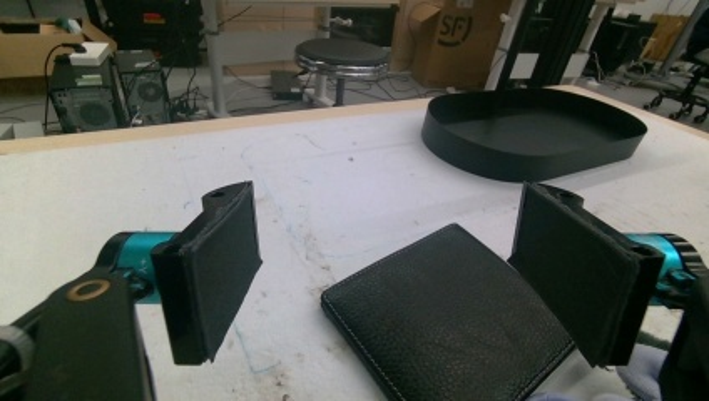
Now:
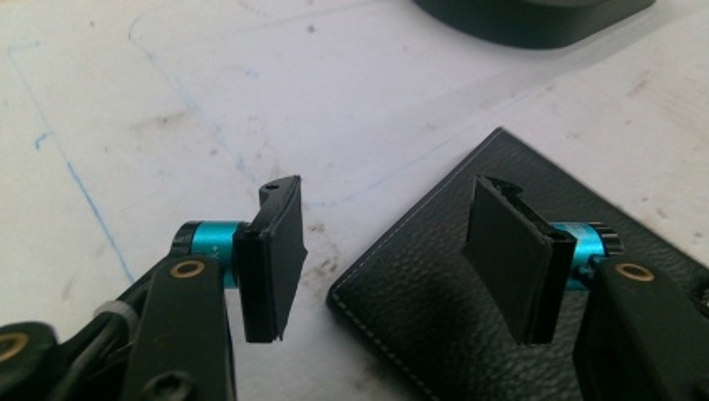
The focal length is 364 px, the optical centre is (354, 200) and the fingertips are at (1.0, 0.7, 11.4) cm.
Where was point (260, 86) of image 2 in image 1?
[310, 189]
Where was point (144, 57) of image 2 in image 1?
[247, 167]
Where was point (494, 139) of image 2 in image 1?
[449, 228]
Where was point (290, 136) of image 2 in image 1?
[322, 217]
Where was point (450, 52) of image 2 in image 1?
[444, 179]
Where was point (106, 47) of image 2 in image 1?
[228, 161]
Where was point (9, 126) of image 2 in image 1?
[173, 196]
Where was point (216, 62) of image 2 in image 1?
[287, 173]
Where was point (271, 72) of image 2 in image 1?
[319, 182]
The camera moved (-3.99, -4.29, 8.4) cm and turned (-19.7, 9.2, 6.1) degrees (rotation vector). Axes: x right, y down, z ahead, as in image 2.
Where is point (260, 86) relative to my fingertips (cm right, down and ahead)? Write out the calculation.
In image 1: (310, 189)
Lens distortion: small
Without the rotation = (310, 189) rotated by (19.7, -9.2, -6.1) degrees = (235, 63)
Disparity in x = 235 - 260 = -25 px
Pixels from centre = 235 - 354 = -119 px
Depth = (focal length · move right - pixels from centre · move ahead) / disparity = (364 · (-3.99) - (-119) · 8.4) / (-25) = (-1452.36 - (-999.6)) / (-25) = -452.76 / (-25) = 18.1 cm
Right of the camera = (x - centre x) · depth / focal length = (260 - 354) · 18.1 / 364 = -4.7 cm
Down from the camera = (y - centre y) · depth / focal length = (86 - 200) · 18.1 / 364 = -5.7 cm
From the fingertips = (right, down, depth) - fingertips = (-4.7, -5.7, 18.1) - (1.0, 0.7, 11.4) = (-5.7, -6.4, 6.7) cm
Would closing now pinch that exact spot? no
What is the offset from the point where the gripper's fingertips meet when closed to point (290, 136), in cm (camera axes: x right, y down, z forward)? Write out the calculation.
In image 1: (322, 217)
Lens distortion: small
Without the rotation = (322, 217) rotated by (19.7, -9.2, -6.1) degrees = (254, 94)
Disparity in y = 94 - 136 = -42 px
Pixels from centre = 94 - 200 = -106 px
Depth = (focal length · move down - pixels from centre · move ahead) / disparity = (364 · (-4.29) - (-106) · 8.4) / (-42) = (-1561.56 - (-890.4)) / (-42) = -671.16 / (-42) = 16.0 cm
Right of the camera = (x - centre x) · depth / focal length = (290 - 354) · 16.0 / 364 = -2.8 cm
Down from the camera = (y - centre y) · depth / focal length = (136 - 200) · 16.0 / 364 = -2.8 cm
From the fingertips = (right, down, depth) - fingertips = (-2.8, -2.8, 16.0) - (1.0, 0.7, 11.4) = (-3.8, -3.5, 4.6) cm
Would closing now pinch that exact spot? no
